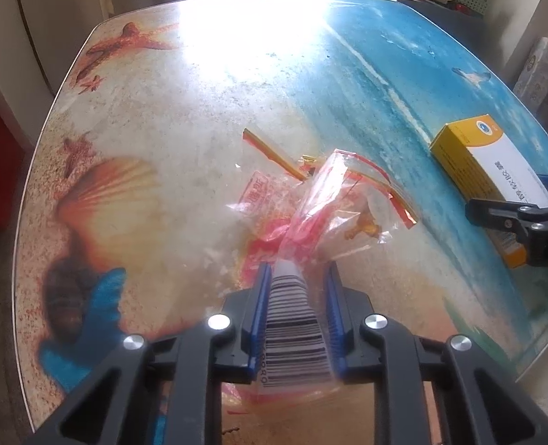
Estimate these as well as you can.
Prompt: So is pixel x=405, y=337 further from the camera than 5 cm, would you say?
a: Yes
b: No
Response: a

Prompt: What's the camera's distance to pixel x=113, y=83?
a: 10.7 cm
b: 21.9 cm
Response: b

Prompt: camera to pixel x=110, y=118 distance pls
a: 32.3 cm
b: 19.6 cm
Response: b

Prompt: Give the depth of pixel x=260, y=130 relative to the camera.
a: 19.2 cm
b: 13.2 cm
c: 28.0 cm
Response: a

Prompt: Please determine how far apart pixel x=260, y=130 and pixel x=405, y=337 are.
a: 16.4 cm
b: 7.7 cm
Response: a

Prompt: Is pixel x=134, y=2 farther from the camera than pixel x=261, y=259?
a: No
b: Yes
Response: b

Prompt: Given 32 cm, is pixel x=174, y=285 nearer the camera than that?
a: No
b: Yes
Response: b

